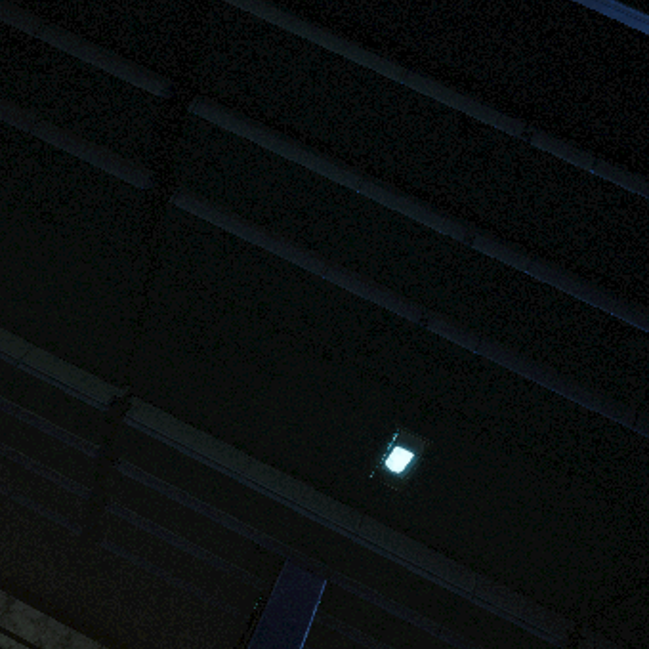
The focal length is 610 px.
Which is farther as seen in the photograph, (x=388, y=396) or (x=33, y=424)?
(x=33, y=424)

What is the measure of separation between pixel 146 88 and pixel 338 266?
2.22 m

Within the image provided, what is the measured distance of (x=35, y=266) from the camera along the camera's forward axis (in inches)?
273

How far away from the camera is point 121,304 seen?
6.82 metres

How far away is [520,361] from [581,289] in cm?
91

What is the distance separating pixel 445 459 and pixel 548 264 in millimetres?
2566

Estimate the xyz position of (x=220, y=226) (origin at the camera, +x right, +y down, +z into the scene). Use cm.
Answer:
(-92, -91, 553)

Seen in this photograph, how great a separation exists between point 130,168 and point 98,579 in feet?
24.6

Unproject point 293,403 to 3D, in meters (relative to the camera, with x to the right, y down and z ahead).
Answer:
(-0.32, 0.83, 6.79)

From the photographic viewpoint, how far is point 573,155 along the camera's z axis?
13.7 feet

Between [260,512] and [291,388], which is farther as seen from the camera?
[260,512]

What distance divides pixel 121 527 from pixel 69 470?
110 centimetres

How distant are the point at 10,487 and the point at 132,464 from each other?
2.37 meters

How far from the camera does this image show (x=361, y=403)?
6452 mm

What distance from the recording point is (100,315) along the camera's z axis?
7.03 metres

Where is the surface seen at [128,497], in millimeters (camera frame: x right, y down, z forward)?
(-2524, 2207, 8457)

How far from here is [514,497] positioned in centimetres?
647

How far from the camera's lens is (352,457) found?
6.95 meters

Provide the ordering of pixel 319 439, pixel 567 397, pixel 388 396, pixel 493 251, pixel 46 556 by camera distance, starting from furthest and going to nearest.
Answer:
1. pixel 46 556
2. pixel 319 439
3. pixel 388 396
4. pixel 567 397
5. pixel 493 251

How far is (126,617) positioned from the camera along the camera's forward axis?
10.9 meters

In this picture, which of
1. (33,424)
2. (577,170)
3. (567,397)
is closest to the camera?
(577,170)

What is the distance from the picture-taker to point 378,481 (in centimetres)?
703
